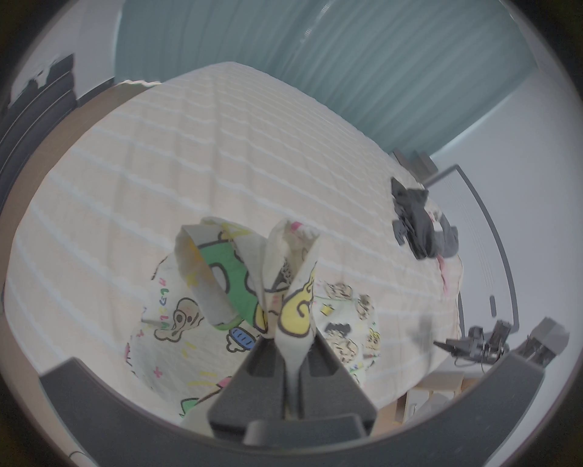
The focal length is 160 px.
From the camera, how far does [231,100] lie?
1.363ft

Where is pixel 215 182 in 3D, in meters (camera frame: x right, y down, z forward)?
(-0.139, -0.094, 0.266)

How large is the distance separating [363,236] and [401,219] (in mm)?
341

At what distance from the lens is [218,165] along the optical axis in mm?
285

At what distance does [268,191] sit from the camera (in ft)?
1.05

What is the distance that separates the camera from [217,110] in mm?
359

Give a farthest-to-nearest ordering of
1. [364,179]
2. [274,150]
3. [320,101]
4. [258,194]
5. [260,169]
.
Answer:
1. [320,101]
2. [364,179]
3. [274,150]
4. [260,169]
5. [258,194]

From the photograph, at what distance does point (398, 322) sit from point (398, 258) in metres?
0.21

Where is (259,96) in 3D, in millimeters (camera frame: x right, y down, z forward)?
(-131, -575, 521)

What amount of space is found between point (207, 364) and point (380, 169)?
0.99m

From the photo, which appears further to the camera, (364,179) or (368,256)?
(364,179)

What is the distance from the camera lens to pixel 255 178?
1.040 feet

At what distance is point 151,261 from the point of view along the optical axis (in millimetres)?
170

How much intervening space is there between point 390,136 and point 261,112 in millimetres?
1431

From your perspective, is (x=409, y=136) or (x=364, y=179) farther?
(x=409, y=136)

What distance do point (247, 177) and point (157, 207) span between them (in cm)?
17.7

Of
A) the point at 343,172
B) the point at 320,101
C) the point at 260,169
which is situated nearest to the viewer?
the point at 260,169

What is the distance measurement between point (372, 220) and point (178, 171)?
52.9cm

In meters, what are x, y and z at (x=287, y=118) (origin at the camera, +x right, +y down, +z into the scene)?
(-0.015, -0.438, 0.518)

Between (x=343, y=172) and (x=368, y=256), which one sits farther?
(x=343, y=172)

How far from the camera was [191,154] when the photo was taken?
265mm

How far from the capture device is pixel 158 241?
0.603 feet

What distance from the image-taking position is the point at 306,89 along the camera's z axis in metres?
0.96
